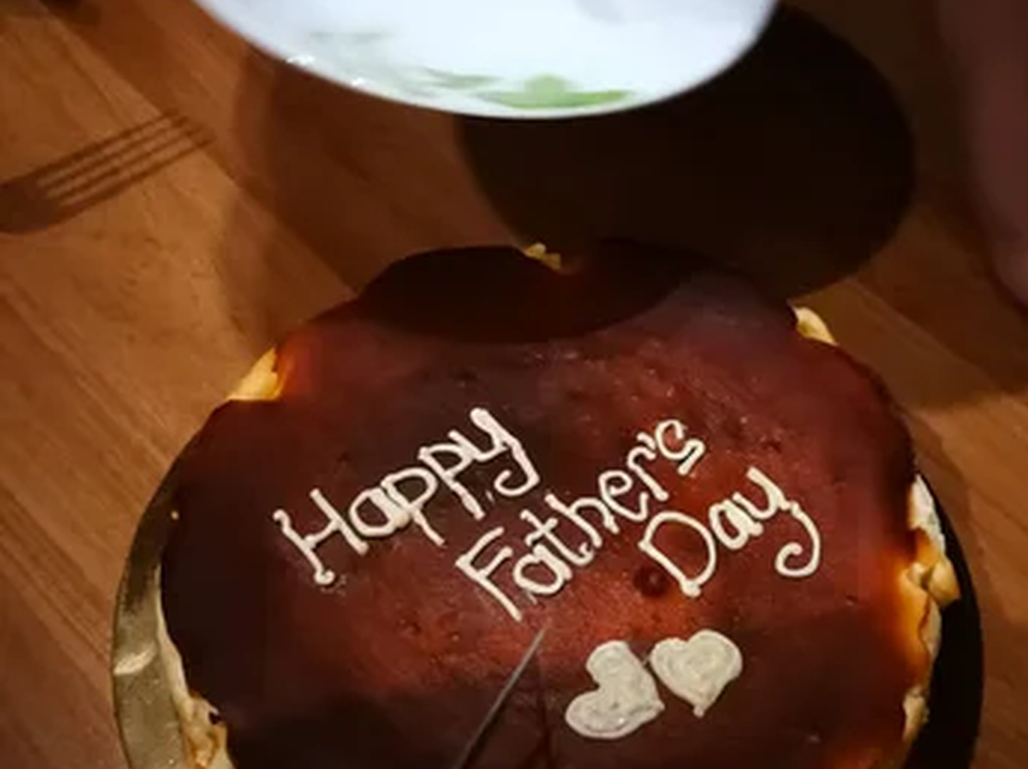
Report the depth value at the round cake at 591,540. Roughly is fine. About 71 cm.
